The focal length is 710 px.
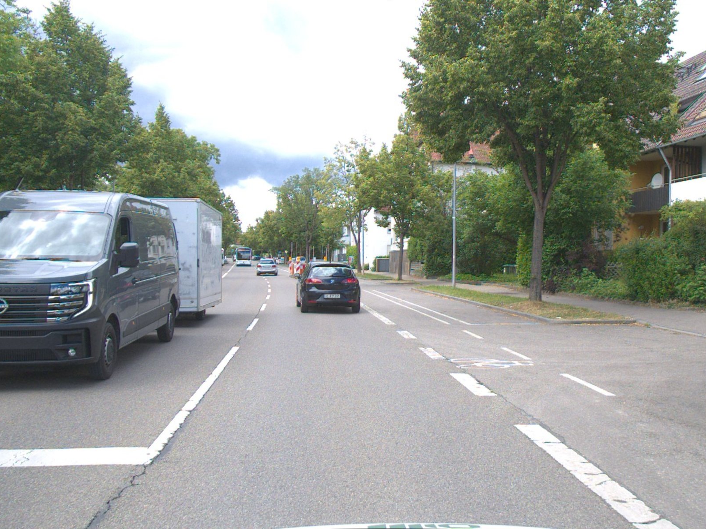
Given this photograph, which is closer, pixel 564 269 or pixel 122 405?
pixel 122 405

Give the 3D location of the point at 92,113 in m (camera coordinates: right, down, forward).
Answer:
(-11.79, -6.52, 32.91)

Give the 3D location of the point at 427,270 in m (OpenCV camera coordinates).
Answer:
(5.50, 0.41, 52.21)

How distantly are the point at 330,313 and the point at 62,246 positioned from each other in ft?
35.1

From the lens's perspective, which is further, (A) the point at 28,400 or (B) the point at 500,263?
(B) the point at 500,263

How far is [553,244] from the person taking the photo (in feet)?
93.2

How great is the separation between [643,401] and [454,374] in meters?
2.59

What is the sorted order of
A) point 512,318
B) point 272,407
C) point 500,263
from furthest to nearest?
point 500,263, point 512,318, point 272,407

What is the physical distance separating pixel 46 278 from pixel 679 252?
17522 mm

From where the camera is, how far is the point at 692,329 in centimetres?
1528

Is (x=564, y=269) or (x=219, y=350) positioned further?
(x=564, y=269)

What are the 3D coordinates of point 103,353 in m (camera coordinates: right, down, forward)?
(-3.11, 1.06, 9.06)

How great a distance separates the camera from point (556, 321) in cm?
1714

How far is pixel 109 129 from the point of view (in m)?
31.6

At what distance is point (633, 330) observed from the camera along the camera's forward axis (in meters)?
15.6

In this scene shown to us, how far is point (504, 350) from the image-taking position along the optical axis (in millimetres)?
12413

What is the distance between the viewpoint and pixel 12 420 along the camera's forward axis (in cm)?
705

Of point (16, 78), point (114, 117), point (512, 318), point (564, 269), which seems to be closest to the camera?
point (16, 78)

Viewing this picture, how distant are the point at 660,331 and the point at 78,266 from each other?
39.5 ft

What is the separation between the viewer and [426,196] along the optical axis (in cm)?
4306

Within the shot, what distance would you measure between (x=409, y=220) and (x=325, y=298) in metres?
27.9

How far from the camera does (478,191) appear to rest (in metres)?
30.7

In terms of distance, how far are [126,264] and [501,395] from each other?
209 inches
